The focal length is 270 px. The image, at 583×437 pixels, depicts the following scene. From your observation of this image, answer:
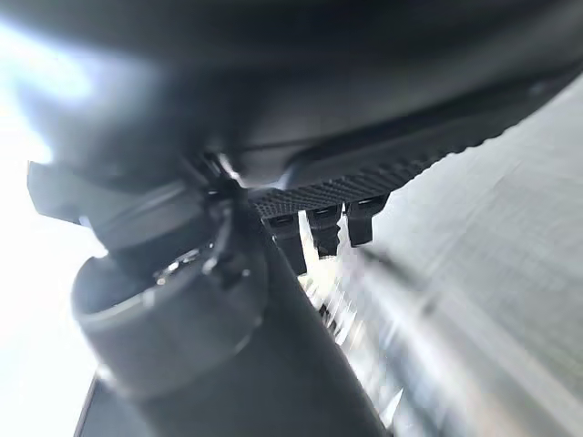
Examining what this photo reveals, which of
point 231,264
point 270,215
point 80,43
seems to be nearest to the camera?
point 80,43

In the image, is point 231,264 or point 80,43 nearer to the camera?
point 80,43

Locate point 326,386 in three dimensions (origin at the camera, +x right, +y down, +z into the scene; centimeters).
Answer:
(0.8, 3.7, 6.4)

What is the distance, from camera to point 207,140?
0.050 meters

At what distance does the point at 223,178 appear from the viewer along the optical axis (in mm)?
59

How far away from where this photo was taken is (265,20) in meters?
0.036

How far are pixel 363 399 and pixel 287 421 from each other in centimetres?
2.5

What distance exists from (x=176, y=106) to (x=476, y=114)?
0.057m

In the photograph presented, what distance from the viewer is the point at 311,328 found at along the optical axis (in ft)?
0.218

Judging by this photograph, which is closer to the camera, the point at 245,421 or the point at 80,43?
the point at 80,43

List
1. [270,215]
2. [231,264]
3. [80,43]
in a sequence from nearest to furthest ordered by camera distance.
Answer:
[80,43], [231,264], [270,215]

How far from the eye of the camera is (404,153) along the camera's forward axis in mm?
63

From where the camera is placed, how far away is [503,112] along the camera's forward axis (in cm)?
5.6

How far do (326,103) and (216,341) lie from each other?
0.048m

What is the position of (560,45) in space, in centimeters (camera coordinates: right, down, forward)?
(4.5, -3.0, 4.5)

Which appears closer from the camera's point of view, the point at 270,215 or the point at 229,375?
the point at 229,375

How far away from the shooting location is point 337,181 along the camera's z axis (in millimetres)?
78

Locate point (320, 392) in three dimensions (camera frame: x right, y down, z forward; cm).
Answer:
(0.7, 3.8, 6.3)

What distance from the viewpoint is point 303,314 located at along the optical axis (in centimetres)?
6.6

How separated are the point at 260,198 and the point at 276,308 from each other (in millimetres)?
36

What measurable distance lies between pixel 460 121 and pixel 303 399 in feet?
0.221

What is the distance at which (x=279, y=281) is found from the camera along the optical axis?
63 mm

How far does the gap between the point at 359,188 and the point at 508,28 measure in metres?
0.048
